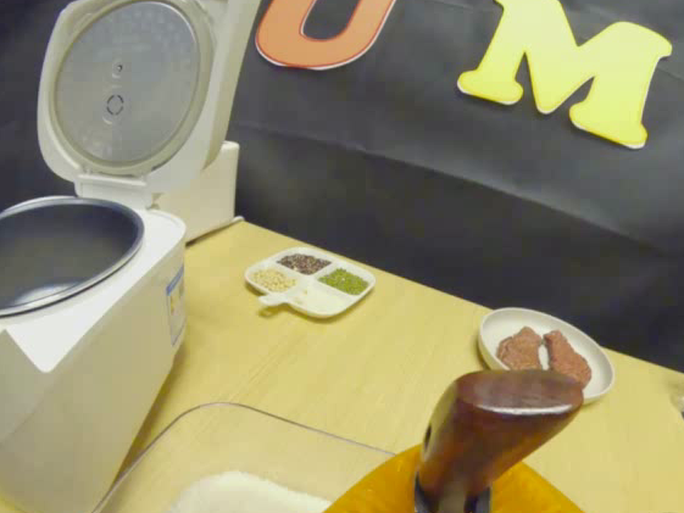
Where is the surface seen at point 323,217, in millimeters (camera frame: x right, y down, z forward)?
(-37, -86, 765)

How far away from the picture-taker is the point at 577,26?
51.9 centimetres

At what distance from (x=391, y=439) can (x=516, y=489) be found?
0.253 m

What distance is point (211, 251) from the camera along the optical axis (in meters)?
0.632

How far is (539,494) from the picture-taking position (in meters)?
0.083

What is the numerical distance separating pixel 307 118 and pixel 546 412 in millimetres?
740

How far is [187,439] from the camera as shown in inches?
11.15

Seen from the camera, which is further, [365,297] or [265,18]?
[265,18]

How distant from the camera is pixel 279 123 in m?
0.731

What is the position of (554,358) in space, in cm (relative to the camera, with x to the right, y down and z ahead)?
(27.8, 15.4, 45.1)

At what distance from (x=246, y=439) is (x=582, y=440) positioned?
0.341 m

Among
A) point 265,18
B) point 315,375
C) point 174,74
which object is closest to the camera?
point 174,74

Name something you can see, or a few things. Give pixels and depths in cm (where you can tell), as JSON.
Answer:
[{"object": "cooker", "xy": [29, 372]}, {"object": "wooden spoon", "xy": [499, 418], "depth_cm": 6.6}, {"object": "wooden table", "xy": [346, 360], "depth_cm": 42.4}]

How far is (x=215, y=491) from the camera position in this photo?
0.221m

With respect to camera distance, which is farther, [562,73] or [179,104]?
[562,73]

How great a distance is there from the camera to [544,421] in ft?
0.209

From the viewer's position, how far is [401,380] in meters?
0.400

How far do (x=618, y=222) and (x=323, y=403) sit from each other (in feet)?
1.943
